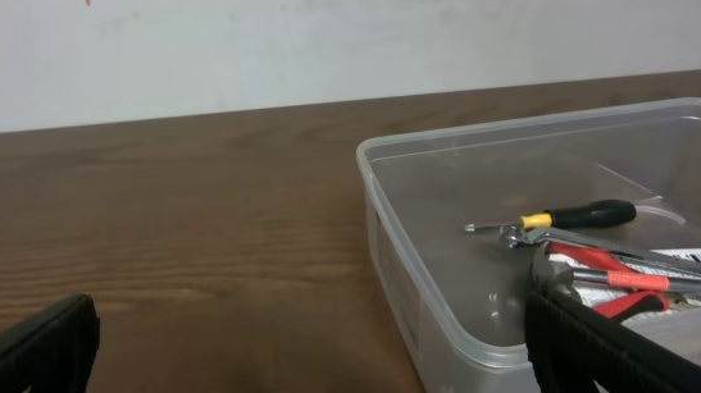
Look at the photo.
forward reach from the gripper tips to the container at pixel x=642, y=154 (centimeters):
27
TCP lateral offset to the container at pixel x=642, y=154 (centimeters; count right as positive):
29
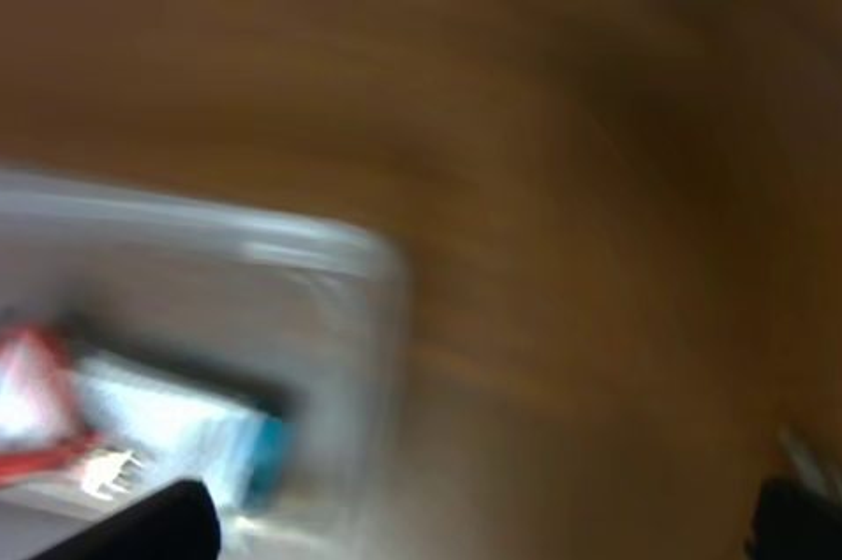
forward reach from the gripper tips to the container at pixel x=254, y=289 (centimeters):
23
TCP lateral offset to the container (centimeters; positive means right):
-13
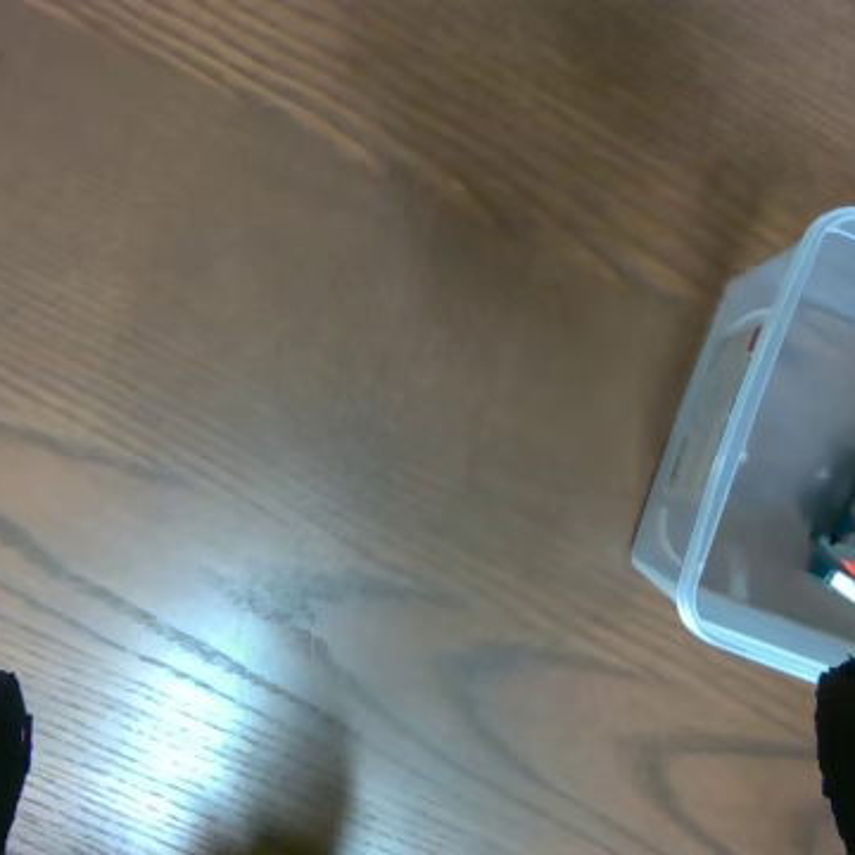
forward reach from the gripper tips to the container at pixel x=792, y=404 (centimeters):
30
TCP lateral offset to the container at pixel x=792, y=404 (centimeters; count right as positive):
18
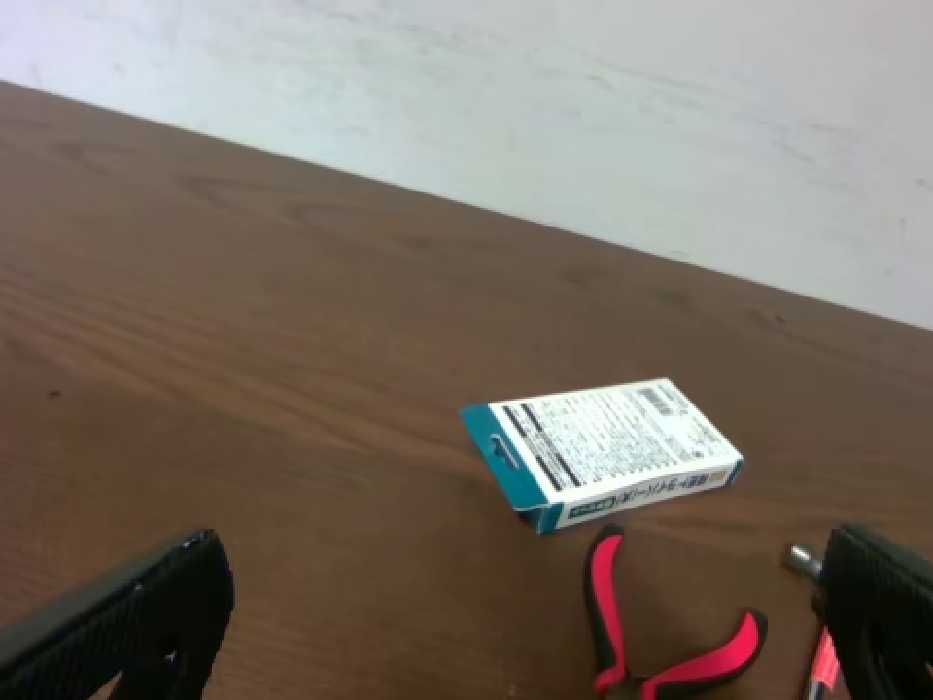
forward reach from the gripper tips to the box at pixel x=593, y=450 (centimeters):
21
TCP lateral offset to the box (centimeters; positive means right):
4
